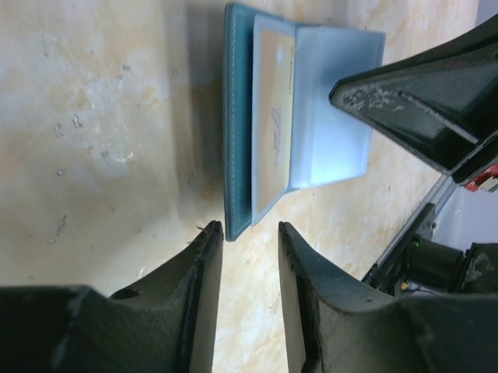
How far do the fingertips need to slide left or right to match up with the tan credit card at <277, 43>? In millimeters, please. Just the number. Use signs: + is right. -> 13
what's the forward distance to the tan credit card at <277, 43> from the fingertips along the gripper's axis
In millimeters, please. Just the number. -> 76
